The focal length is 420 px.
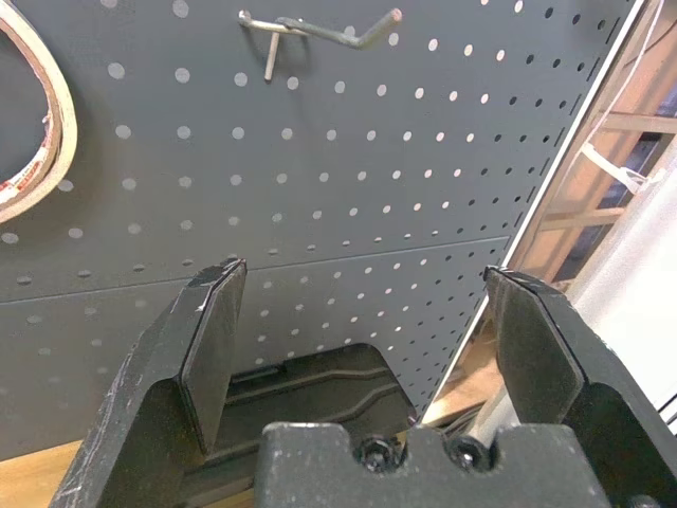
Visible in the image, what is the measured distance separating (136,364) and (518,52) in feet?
0.890

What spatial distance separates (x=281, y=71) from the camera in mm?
199

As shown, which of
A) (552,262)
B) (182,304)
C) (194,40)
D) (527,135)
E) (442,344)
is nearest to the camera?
(182,304)

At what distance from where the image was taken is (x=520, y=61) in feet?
0.847

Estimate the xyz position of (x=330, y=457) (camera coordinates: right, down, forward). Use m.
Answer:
(0.000, 0.029, 0.059)

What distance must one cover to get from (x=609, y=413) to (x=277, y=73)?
0.605ft

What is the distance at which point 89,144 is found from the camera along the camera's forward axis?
17.9 centimetres

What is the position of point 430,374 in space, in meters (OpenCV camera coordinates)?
(0.102, 0.127, 0.435)

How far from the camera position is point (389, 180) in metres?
0.265

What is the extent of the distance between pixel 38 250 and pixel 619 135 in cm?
85.5

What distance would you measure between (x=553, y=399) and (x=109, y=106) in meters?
0.190

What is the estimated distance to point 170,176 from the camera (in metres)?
0.203

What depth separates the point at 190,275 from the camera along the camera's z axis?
0.787ft

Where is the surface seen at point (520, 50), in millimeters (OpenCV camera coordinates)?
(115, -123, 253)

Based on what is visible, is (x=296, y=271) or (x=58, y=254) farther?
(x=296, y=271)

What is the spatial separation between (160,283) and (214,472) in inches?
4.57

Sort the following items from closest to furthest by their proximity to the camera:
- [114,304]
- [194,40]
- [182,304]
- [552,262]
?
[182,304]
[194,40]
[114,304]
[552,262]

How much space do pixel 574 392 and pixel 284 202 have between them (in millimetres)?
184

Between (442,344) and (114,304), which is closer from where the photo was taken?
(114,304)

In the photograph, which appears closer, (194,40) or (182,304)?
(182,304)

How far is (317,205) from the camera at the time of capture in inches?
9.91

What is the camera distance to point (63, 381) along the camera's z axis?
243 mm

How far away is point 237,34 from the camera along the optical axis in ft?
0.600
